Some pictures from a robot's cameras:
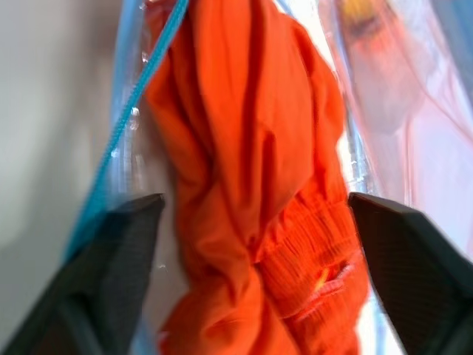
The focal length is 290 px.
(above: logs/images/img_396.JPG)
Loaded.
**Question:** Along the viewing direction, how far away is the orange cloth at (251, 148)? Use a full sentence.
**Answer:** In this image, the depth of the orange cloth at (251, 148) is roughly 0.102 m.

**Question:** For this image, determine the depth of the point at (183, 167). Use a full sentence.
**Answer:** The point at (183, 167) sits 0.107 m from the camera.

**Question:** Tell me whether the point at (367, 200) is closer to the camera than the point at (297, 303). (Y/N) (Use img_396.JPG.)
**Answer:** Y.

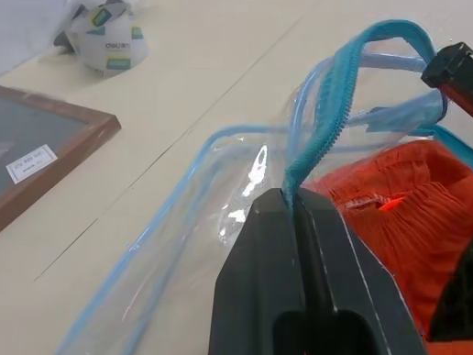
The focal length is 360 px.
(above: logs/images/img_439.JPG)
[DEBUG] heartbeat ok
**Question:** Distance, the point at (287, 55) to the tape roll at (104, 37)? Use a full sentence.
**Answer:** The 3D distance between the point at (287, 55) and the tape roll at (104, 37) comes to 0.208 m.

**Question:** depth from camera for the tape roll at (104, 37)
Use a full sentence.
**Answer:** The depth of the tape roll at (104, 37) is 0.410 m.

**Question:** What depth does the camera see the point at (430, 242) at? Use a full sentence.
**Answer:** The camera depth at the point at (430, 242) is 0.140 m.

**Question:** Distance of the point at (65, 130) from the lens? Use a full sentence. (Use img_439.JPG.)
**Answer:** The camera is separated from the point at (65, 130) by 0.341 m.

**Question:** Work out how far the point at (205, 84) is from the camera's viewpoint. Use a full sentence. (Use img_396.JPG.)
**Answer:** The camera depth at the point at (205, 84) is 0.096 m.

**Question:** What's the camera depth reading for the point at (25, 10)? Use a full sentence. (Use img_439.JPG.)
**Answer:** The camera is separated from the point at (25, 10) by 0.580 m.

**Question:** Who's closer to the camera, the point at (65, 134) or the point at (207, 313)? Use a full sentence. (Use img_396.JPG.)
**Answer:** Between the point at (65, 134) and the point at (207, 313), the one more in the foreground is the point at (207, 313).

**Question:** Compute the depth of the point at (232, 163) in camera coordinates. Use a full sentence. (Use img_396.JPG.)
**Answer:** The point at (232, 163) sits 0.099 m from the camera.

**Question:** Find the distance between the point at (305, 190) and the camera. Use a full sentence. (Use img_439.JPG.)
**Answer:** From the lens, the point at (305, 190) is about 0.087 m away.

